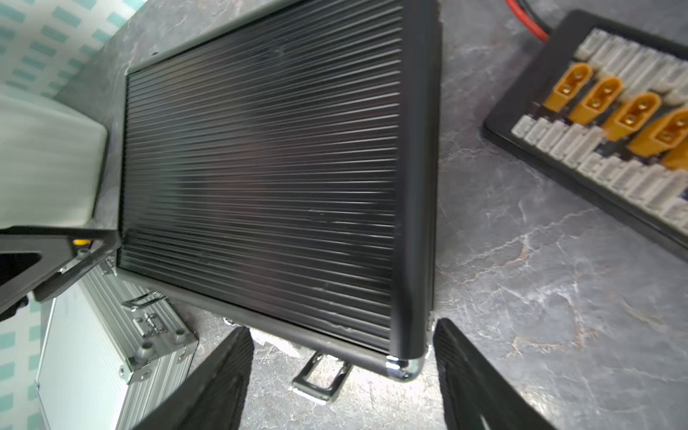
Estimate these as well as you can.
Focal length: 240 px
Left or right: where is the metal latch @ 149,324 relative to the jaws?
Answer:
left
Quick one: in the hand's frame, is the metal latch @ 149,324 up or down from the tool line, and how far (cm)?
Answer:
13.8 down
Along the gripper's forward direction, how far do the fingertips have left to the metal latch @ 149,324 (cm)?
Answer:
12.0
